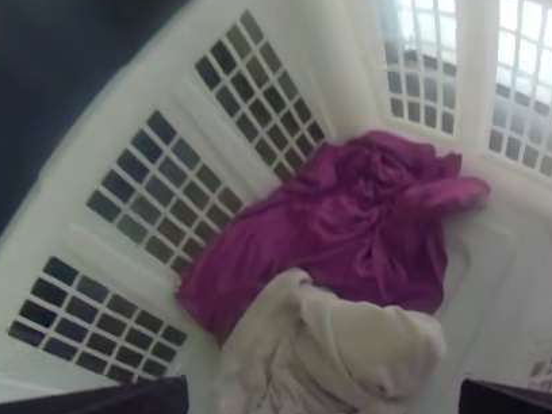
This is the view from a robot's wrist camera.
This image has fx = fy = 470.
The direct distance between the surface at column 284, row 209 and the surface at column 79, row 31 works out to 0.624 metres.
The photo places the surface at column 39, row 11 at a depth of 0.727 metres.
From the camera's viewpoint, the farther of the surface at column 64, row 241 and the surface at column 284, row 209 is the surface at column 284, row 209.
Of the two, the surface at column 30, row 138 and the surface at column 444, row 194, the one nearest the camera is the surface at column 444, row 194.
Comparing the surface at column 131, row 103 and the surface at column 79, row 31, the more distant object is the surface at column 79, row 31.
